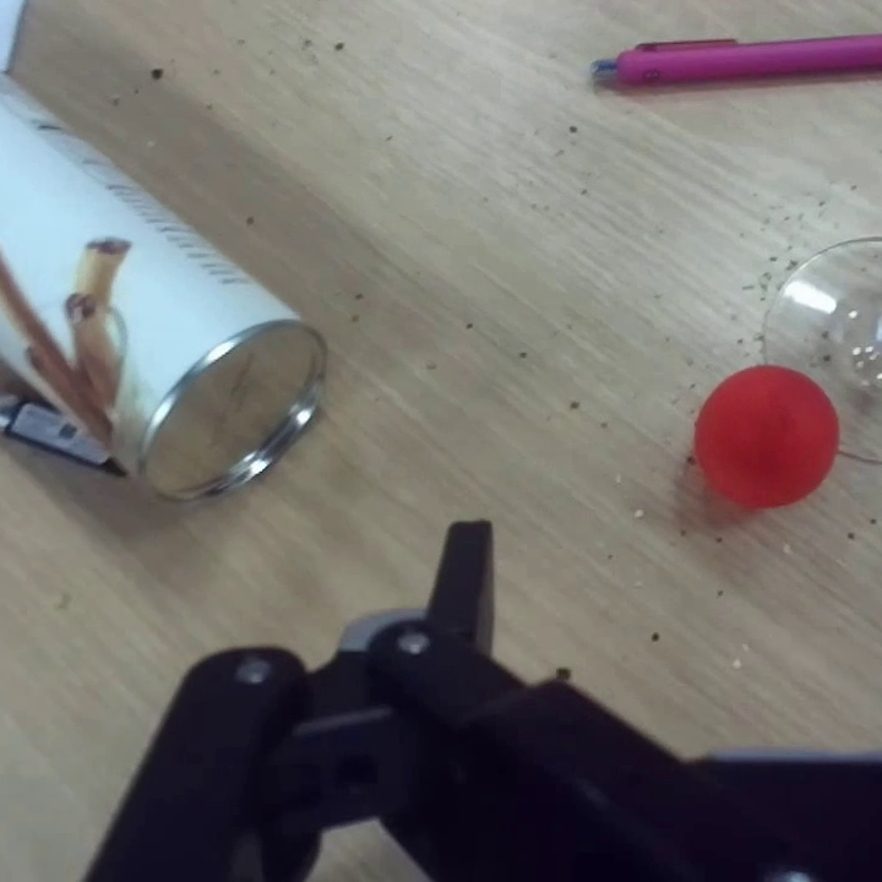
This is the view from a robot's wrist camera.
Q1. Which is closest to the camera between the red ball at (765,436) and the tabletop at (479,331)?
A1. The red ball.

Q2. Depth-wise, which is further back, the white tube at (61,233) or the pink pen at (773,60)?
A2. The pink pen.

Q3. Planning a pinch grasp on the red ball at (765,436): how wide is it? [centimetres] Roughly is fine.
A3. 4 cm.

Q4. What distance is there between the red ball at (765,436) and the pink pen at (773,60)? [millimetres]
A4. 160 mm.

